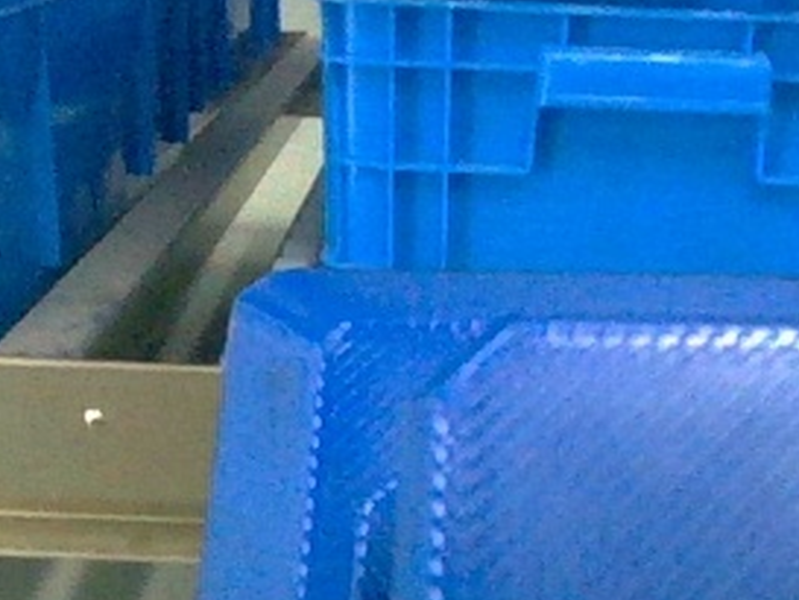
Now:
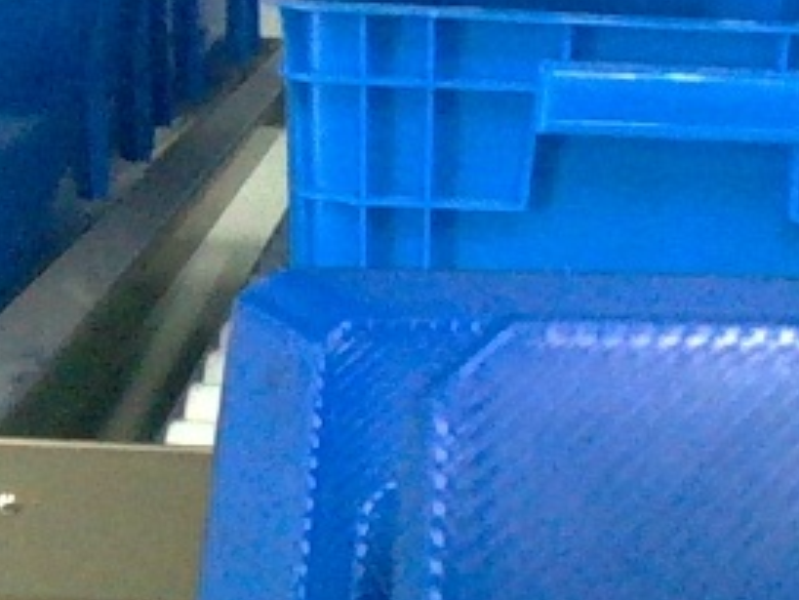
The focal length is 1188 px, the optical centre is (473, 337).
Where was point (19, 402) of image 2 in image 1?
[99, 335]
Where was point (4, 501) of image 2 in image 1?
[91, 416]
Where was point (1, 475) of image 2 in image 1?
[88, 394]
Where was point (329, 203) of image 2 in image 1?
[361, 168]
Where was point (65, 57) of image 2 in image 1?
[120, 45]
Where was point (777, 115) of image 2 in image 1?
[744, 90]
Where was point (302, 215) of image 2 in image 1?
[338, 178]
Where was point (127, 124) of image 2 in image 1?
[167, 109]
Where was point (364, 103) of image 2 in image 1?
[391, 82]
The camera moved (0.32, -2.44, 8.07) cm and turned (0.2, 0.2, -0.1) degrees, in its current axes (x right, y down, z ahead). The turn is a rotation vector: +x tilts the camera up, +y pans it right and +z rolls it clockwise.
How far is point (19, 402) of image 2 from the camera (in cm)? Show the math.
Same point in image 1: (99, 335)
Lens distortion: small
With the camera's turn undone = (99, 335) rotated by (-0.2, -0.2, 0.1) degrees = (94, 338)
Disparity in x = 94 − 19 = 75 px
Pixels from centre = 94 − 473 = -379 px
Depth = (focal length × move right − pixels from centre × move ahead) ÷ disparity = (1188 × 0.32 − (-379) × 8.07) ÷ 75 = (380.16 − (-3058.53)) ÷ 75 = 3438.69 ÷ 75 = 45.8 cm
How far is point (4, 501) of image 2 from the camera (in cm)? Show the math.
Same point in image 1: (91, 416)
Lens distortion: small
With the camera's turn undone = (91, 416) rotated by (-0.2, -0.2, 0.1) degrees = (86, 420)
Disparity in x = 86 − 4 = 82 px
Pixels from centre = 86 − 473 = -387 px
Depth = (focal length × move right − pixels from centre × move ahead) ÷ disparity = (1188 × 0.32 − (-387) × 8.07) ÷ 82 = (380.16 − (-3123.09)) ÷ 82 = 3503.25 ÷ 82 = 42.7 cm
